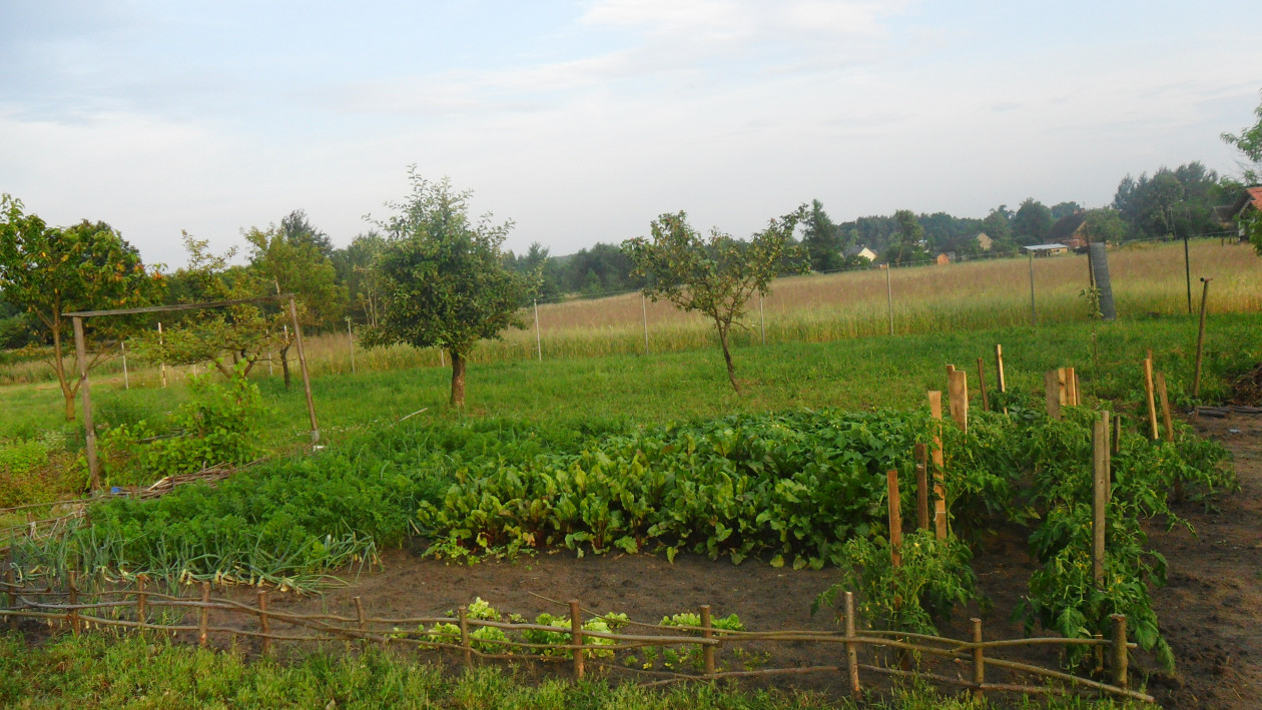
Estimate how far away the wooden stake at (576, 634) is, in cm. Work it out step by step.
Edges: (574, 599), (580, 679)
Real size ≈ 38.0 cm
Apparent size = √((580 − 574)² + (679 − 599)²) = 80 px
Focal length ≈ 830 px
Distance = focal length × real size / apparent size = 830 × 38.0 / 80 = 394.2 cm
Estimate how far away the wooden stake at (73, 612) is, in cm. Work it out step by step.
Edges: (70, 570), (76, 636)
Real size ≈ 38.7 cm
Apparent size = √((76 − 70)² + (636 − 570)²) = 66 px
Distance = focal length × real size / apparent size = 830 × 38.7 / 66 = 486.7 cm
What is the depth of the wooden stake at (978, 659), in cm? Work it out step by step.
Edges: (975, 617), (980, 699)
Real size ≈ 34.4 cm
Apparent size = √((980 − 975)² + (699 − 617)²) = 82 px
Distance = focal length × real size / apparent size = 830 × 34.4 / 82 = 348.2 cm
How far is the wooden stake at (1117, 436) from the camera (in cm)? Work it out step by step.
Edges: (1117, 413), (1116, 454)
Real size ≈ 25.8 cm
Apparent size = √((1117 − 1116)² + (454 − 413)²) = 41 px
Distance = focal length × real size / apparent size = 830 × 25.8 / 41 = 522.3 cm
